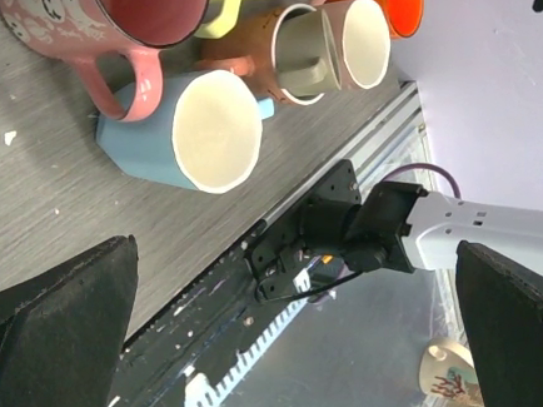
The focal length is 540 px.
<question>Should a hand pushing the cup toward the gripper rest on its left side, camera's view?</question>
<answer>no</answer>
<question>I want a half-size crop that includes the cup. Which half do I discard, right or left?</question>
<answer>left</answer>
